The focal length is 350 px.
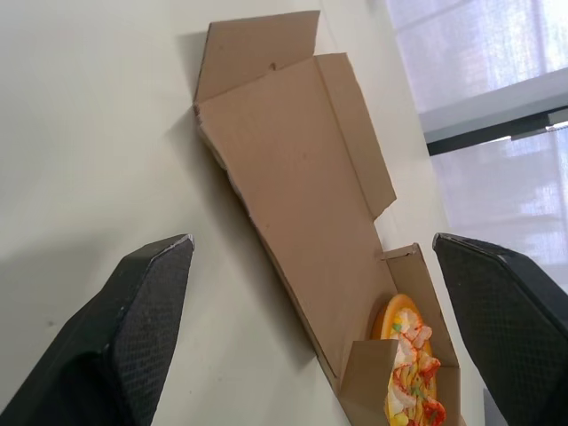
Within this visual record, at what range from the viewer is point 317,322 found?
0.712 ft

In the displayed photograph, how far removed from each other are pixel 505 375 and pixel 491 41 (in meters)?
0.90

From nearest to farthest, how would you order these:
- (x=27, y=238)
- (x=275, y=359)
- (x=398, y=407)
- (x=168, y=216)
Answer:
(x=27, y=238) → (x=168, y=216) → (x=275, y=359) → (x=398, y=407)

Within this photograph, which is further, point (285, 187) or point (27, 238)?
point (285, 187)

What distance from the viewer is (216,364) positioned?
15.6 centimetres

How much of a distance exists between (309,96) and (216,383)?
21.9cm

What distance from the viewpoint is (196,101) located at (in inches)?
6.87

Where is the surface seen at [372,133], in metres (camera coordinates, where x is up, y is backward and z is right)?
(0.083, -0.360, 0.090)

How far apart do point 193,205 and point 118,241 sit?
0.04 metres

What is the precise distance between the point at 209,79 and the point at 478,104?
2.726ft

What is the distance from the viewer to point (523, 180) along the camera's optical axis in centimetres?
83.3

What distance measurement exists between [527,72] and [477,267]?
0.90 m

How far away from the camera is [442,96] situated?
82.6cm

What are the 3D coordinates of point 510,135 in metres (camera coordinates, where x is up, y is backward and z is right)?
(0.187, -0.817, 0.532)

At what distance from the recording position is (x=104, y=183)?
13.1 cm

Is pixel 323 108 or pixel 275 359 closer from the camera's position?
pixel 275 359

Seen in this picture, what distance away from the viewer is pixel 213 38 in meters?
0.17

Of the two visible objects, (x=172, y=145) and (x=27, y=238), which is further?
(x=172, y=145)

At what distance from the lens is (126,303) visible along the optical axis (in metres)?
0.06

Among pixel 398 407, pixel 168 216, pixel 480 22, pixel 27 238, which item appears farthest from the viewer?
pixel 480 22

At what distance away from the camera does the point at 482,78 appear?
79.1 cm

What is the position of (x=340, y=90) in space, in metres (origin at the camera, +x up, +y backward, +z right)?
(0.116, -0.326, 0.052)
